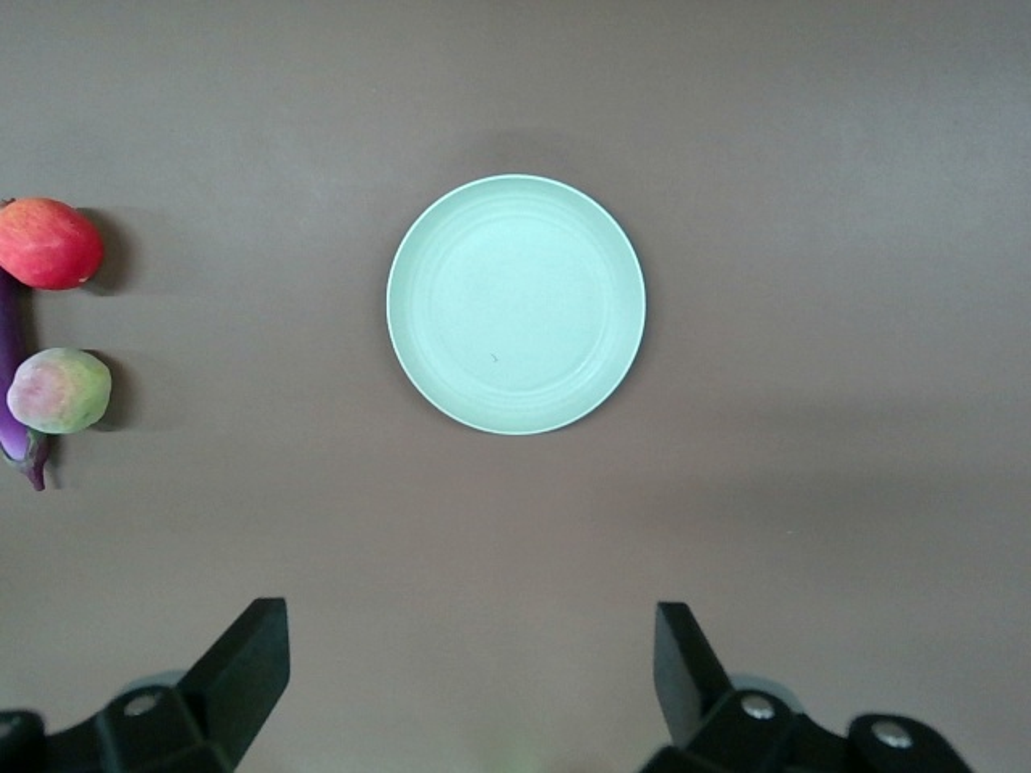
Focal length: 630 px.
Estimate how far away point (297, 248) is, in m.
0.573
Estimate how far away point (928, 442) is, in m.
0.568
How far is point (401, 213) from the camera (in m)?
0.561
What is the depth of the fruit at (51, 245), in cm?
53.1
